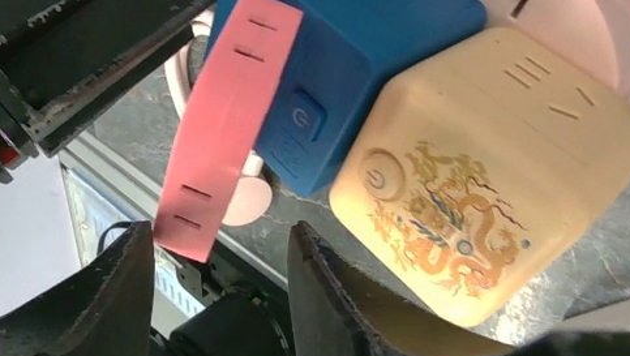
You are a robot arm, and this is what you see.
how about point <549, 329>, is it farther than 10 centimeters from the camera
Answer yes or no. yes
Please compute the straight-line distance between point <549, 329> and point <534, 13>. About 14 centimeters apart.
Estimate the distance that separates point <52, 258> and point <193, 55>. Straight line: 40 centimeters.
